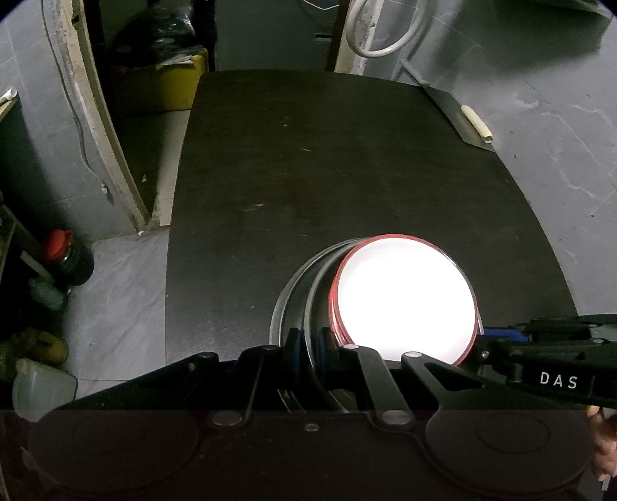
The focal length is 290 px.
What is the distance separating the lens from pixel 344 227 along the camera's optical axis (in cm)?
26.8

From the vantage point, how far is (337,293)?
14.7cm

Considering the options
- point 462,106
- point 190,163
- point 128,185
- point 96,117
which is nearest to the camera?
point 190,163

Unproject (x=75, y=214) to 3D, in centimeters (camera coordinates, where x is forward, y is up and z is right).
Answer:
(82.9, 19.8, -92.4)

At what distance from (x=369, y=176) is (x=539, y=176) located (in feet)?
0.952

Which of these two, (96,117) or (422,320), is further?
(96,117)

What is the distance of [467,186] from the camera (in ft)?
1.096

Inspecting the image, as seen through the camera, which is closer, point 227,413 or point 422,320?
point 227,413

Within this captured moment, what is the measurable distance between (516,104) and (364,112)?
0.268 m

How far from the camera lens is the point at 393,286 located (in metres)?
0.154

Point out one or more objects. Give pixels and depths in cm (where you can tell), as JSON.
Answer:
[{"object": "shiny steel bowl", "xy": [297, 293]}, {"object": "black table", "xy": [346, 162], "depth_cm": 31.1}]

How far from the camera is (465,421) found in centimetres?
5.1

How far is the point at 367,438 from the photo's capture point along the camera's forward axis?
0.171 feet

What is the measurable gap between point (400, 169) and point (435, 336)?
0.787 ft

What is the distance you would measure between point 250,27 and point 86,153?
0.704 meters

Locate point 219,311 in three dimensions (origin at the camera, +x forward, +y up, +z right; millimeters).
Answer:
(213, -36, -72)

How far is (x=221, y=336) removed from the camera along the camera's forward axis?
0.670 feet

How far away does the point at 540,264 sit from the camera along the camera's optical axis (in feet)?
0.974
